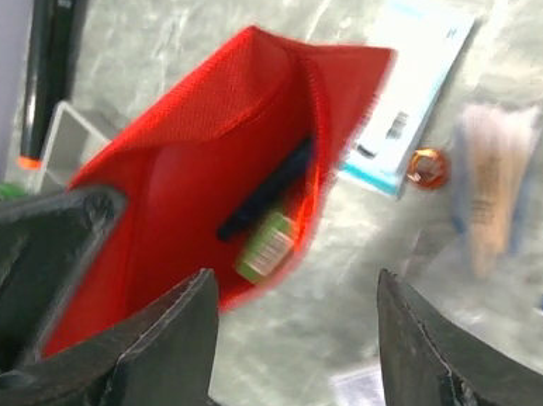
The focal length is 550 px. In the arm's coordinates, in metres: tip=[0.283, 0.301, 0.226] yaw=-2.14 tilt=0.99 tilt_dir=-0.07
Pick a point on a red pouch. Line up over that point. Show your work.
Red pouch: at (194, 155)
Going straight down, the gripper lands at: (525, 231)
Error right in the picture ≈ -0.074 m
Error up in the picture ≈ 0.038 m
Picture right, in the arm's axes = (cos(yaw), sin(yaw)) = (cos(-2.14), sin(-2.14)) = (-0.539, -0.842)
Picture up, in the arm's axes = (-sin(yaw), cos(yaw)) = (0.842, -0.539)
Move = error right × picture right + error up × picture up = -0.074 × (-0.539, -0.842) + 0.038 × (0.842, -0.539) = (0.072, 0.042) m
Goal = tip + move = (0.283, 0.301) + (0.072, 0.042) = (0.355, 0.343) m
Length of the move = √(0.072² + 0.042²) = 0.083 m
Lined up already (within 0.02 m)? 0.083 ≥ 0.02, so no
